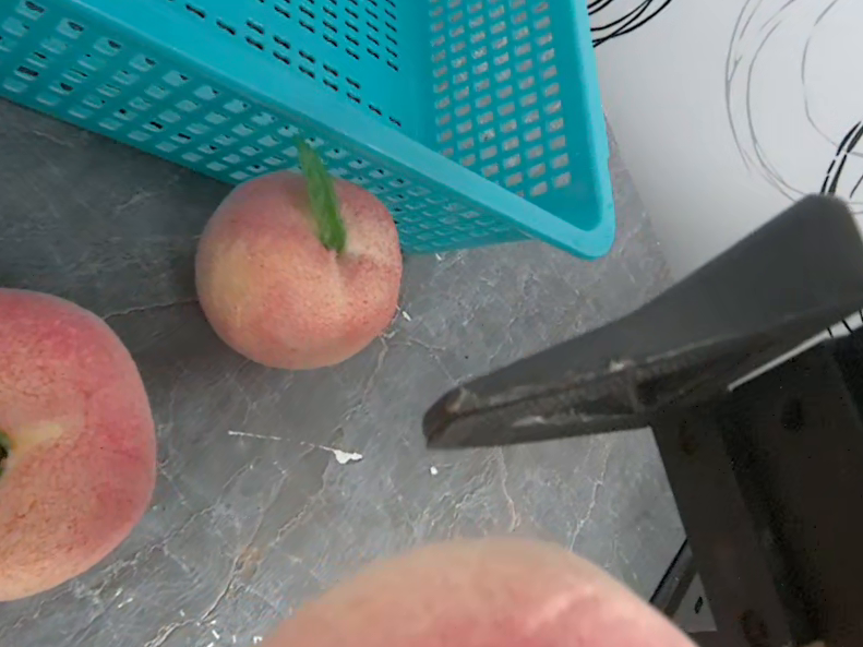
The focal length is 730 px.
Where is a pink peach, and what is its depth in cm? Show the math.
Location: (296, 302)
Edges: (196, 270), (400, 270)
Apparent size = 400 - 196 = 204 px
True size ~ 7.6 cm
Depth = focal length * true size / apparent size = 730 * 7.6 / 204 = 27.2 cm
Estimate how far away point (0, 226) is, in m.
0.256
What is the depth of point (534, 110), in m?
0.402
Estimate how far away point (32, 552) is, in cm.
18.5
